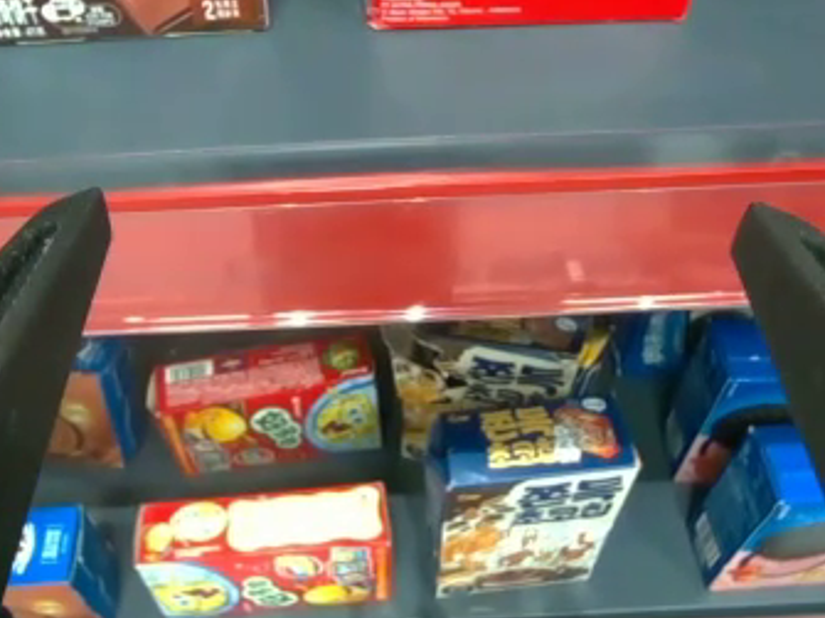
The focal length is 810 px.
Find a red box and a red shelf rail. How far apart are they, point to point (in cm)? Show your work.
Red box: at (245, 555), depth ≈ 48.6 cm
Red shelf rail: at (486, 244), depth ≈ 22.4 cm
Offset in the image plane ≈ 20.8 cm
Depth offset = 48.6 - 22.4 = 26.2 cm
Distance = √(offset in the image plane² + depth offset²) = √(20.8² + 26.2²) = 33.5 cm
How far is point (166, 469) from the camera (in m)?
0.607
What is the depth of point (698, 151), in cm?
22.5
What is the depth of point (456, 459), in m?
0.445
